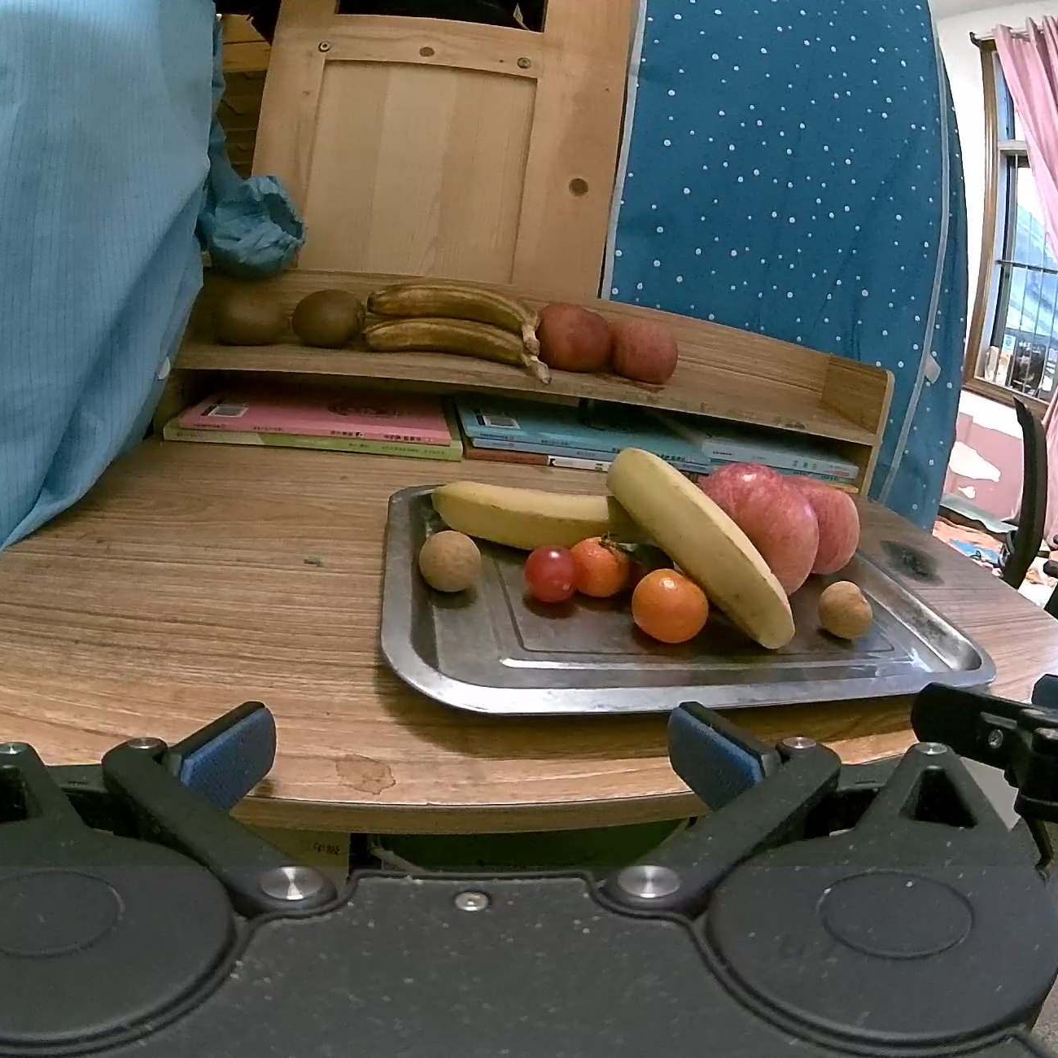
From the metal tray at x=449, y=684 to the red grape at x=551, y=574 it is 9.1 cm.
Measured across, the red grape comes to 2.2 cm.
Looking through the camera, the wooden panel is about 48.0 cm away.
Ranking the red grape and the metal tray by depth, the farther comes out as the red grape.
